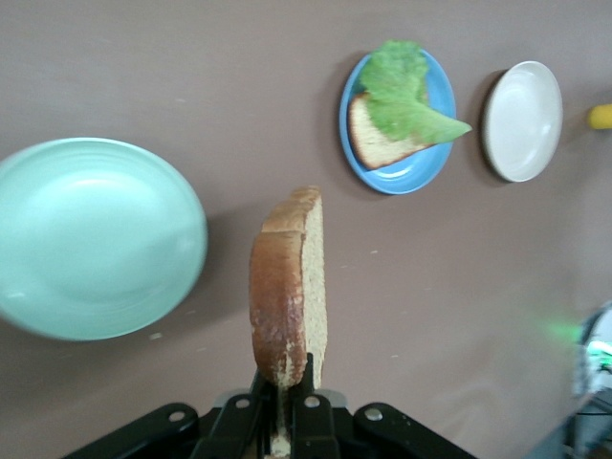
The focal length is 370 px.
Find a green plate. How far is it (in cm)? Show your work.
Position in the image: (102, 224)
Endpoints: (103, 140), (103, 338)
Apparent size = 338 - 140 = 198 px
Real size ≈ 20.0 cm
Distance = focal length · real size / apparent size = 370 · 20.0 / 198 = 37.4 cm
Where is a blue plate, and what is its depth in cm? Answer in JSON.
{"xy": [406, 176], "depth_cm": 54.2}
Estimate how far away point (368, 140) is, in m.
0.492
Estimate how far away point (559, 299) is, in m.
0.828
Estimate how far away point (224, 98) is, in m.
0.414
